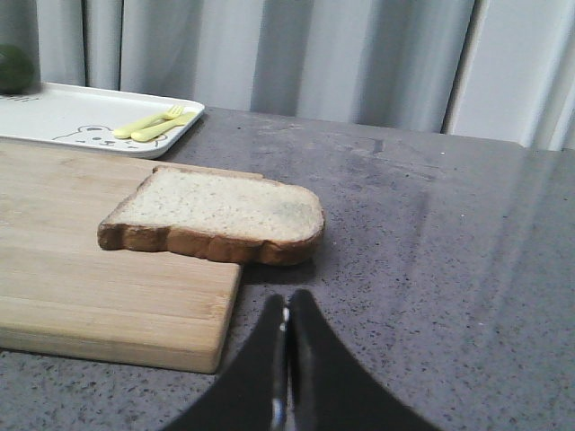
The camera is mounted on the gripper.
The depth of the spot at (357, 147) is 615 mm.
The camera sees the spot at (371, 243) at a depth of 357 mm.
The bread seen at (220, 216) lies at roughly 297 mm from the camera.
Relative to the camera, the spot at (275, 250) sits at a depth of 276 mm.
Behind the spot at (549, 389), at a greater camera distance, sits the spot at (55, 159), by 167 mm.
